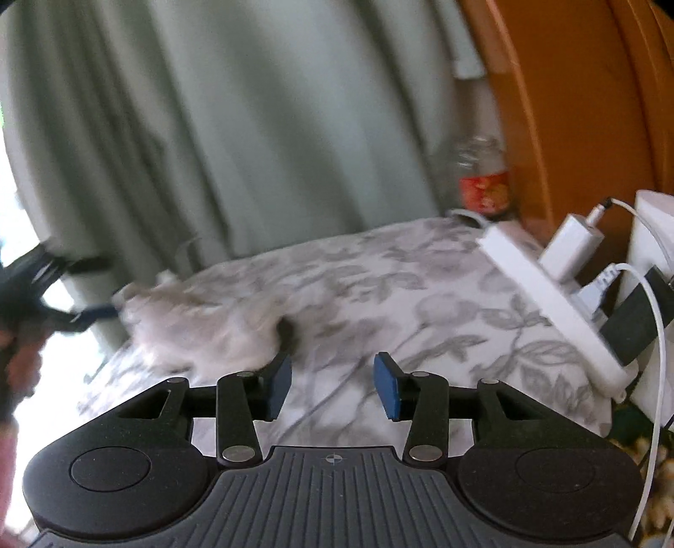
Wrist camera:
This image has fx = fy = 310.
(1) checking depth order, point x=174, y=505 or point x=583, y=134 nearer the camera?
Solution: point x=174, y=505
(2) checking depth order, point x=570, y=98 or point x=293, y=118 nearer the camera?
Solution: point x=570, y=98
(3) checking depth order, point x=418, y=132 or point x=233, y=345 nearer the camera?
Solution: point x=233, y=345
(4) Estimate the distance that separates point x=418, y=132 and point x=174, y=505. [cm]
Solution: 43.2
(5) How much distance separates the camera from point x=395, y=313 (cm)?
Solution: 29.7
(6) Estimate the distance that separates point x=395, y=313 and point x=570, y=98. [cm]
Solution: 26.7
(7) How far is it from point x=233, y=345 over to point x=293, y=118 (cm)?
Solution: 33.2
